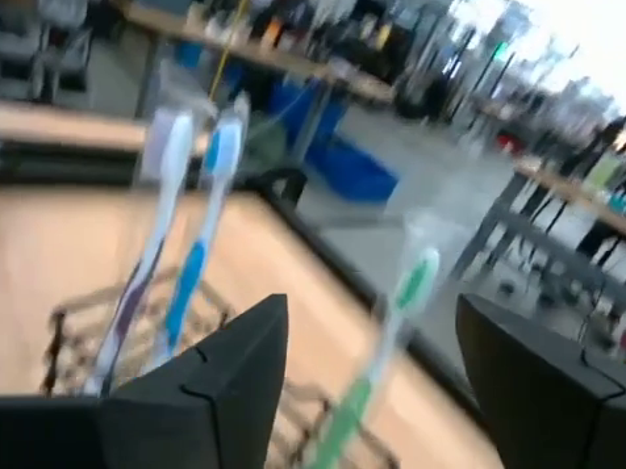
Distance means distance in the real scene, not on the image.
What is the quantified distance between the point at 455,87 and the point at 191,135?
5.692 metres

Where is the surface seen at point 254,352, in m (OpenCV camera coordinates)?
(-0.010, 0.021, 0.075)

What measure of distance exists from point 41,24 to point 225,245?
5.754 feet

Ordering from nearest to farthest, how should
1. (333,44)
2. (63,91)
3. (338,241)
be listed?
(63,91), (338,241), (333,44)

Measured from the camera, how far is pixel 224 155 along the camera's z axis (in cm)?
21.2

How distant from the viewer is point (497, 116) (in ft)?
16.632

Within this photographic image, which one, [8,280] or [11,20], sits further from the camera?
[11,20]

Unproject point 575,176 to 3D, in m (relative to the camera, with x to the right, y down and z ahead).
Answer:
(1.642, -0.362, 2.563)

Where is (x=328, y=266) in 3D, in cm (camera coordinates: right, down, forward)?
(1.8, 3.7, 49.4)

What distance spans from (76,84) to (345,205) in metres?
1.704

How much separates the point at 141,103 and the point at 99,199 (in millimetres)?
2116

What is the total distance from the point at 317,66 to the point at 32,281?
2.435 meters

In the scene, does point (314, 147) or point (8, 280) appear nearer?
point (8, 280)

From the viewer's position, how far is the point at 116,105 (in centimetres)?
246.5

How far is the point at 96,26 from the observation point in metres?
1.798

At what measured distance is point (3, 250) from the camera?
1.079 ft

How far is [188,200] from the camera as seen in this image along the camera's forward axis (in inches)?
19.64

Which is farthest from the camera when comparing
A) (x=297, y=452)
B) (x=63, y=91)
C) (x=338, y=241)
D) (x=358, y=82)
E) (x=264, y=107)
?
(x=264, y=107)

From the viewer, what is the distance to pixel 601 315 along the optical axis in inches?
95.56

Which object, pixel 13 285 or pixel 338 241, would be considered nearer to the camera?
pixel 13 285

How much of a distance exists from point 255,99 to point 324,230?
1.391 m

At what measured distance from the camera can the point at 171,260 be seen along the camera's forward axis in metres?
0.399

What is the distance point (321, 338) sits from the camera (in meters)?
0.388
